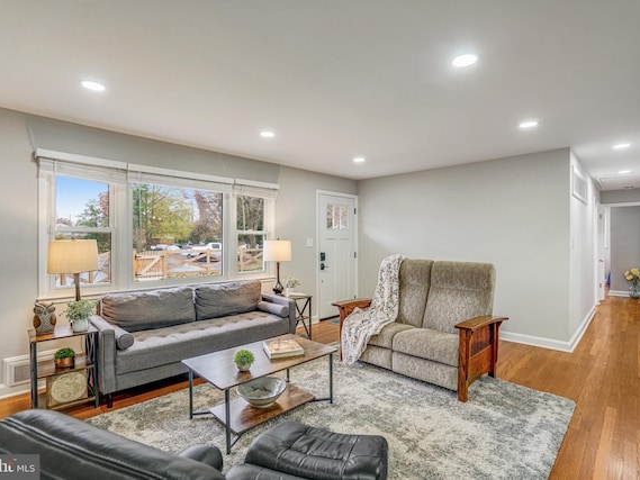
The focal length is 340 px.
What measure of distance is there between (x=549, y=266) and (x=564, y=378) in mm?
1406

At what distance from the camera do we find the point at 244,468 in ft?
4.56

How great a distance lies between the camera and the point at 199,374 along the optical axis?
229 centimetres

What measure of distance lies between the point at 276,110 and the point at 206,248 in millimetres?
2085

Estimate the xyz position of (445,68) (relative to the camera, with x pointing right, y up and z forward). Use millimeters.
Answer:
(804, 1098, 2191)

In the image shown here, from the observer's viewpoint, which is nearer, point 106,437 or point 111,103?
point 106,437

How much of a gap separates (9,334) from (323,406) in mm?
2715

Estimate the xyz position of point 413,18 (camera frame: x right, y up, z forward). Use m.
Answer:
(0.46, 1.10, 1.71)

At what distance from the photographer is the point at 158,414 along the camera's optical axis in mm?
2608

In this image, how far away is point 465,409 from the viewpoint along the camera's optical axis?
2662 millimetres

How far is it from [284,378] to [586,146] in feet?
13.8

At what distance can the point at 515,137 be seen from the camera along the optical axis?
366 cm

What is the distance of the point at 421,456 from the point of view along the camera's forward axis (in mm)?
2091

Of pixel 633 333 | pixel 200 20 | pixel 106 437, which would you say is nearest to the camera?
pixel 106 437

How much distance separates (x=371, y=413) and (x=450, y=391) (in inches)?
32.0

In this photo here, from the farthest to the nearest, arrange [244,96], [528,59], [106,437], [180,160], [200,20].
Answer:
[180,160] → [244,96] → [528,59] → [200,20] → [106,437]

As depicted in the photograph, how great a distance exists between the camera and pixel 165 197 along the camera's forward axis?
3.93m

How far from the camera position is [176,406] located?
2.73 m

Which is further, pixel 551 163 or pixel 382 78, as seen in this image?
pixel 551 163

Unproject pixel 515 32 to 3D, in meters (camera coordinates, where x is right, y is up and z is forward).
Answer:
(1.03, 1.10, 1.81)

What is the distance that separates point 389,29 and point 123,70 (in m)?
1.70

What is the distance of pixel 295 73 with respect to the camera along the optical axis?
2.28 meters

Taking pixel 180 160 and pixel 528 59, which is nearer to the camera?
pixel 528 59
